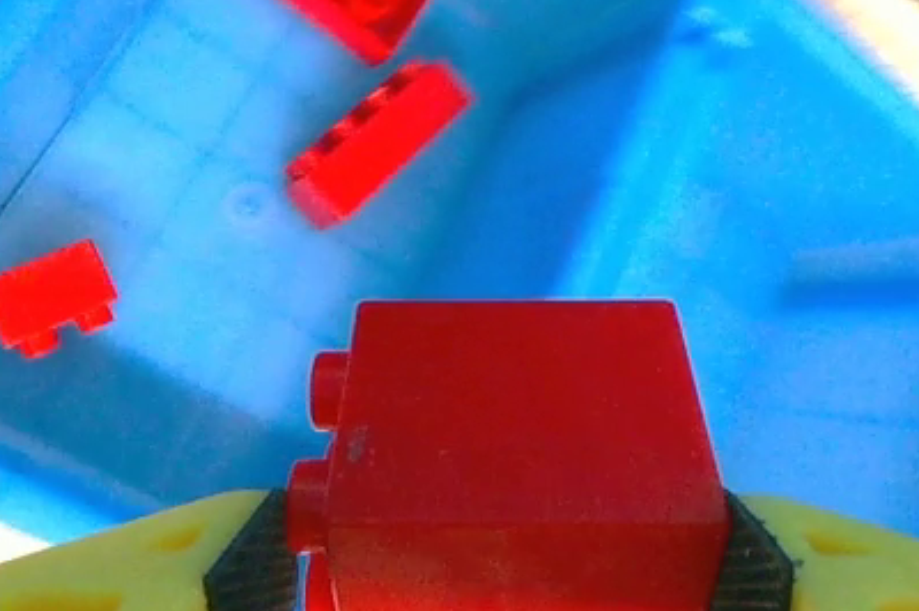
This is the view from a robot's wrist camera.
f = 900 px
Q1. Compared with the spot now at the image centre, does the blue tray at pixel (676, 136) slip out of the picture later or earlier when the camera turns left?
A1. earlier

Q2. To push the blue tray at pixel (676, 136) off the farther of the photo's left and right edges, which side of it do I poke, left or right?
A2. right

